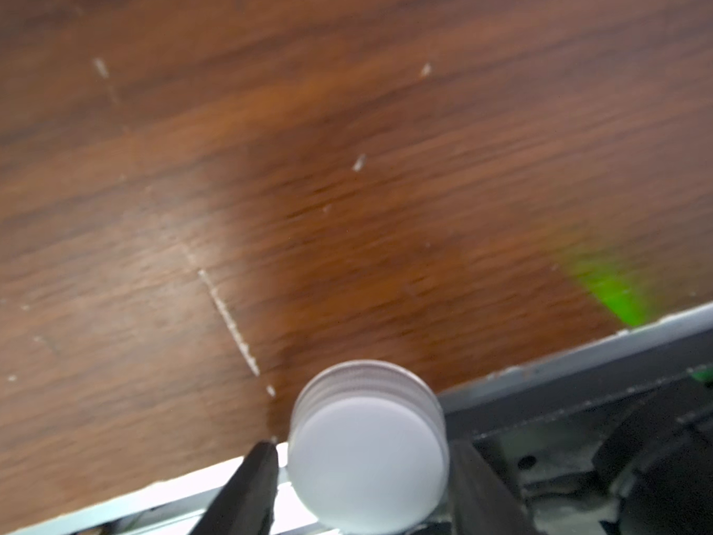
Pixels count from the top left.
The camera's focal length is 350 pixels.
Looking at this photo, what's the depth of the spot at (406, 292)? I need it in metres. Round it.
0.09m.

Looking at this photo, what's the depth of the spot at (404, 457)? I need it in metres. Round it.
0.08m.

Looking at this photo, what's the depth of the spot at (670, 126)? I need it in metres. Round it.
0.08m.

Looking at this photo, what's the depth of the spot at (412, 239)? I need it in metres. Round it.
0.08m.

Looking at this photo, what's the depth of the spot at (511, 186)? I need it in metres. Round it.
0.08m.

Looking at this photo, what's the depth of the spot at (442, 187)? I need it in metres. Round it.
0.08m.

